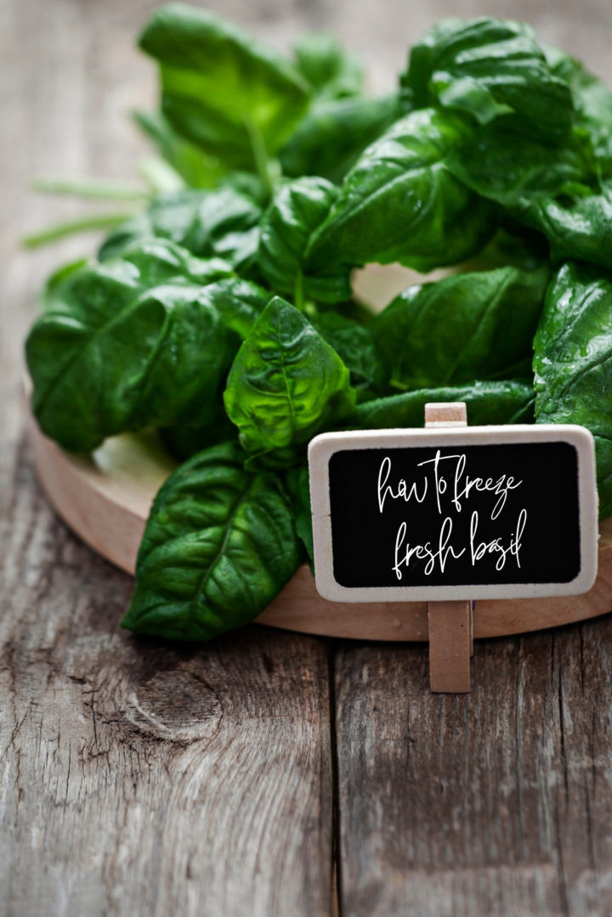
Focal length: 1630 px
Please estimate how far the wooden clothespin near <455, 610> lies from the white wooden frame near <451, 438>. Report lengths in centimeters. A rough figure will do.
5 cm
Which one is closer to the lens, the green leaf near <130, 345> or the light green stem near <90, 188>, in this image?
the green leaf
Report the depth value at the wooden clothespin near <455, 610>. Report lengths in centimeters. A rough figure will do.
41 cm
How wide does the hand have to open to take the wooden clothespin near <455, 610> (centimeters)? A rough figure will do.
1 cm
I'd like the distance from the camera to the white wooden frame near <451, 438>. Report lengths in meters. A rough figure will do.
0.39 m
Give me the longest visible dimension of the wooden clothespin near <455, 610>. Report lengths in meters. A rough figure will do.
0.07 m
